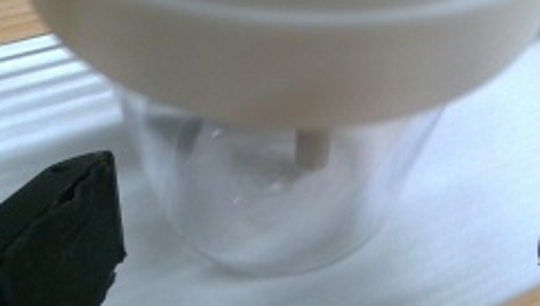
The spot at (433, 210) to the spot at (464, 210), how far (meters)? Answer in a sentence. The distance of the spot at (433, 210) from the spot at (464, 210) is about 0.010 m.
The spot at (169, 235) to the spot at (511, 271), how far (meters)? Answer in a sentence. The distance of the spot at (169, 235) from the spot at (511, 271) is about 0.101 m.
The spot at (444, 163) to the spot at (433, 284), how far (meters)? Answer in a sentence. The distance of the spot at (444, 163) from the spot at (433, 284) is about 0.042 m.
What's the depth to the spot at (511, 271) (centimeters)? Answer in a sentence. In this image, the depth of the spot at (511, 271) is roughly 14.1 cm.
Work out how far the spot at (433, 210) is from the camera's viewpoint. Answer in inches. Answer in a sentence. The spot at (433, 210) sits 5.9 in from the camera.
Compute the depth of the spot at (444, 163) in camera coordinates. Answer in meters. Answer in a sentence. From where the picture was taken, the spot at (444, 163) is about 0.160 m away.
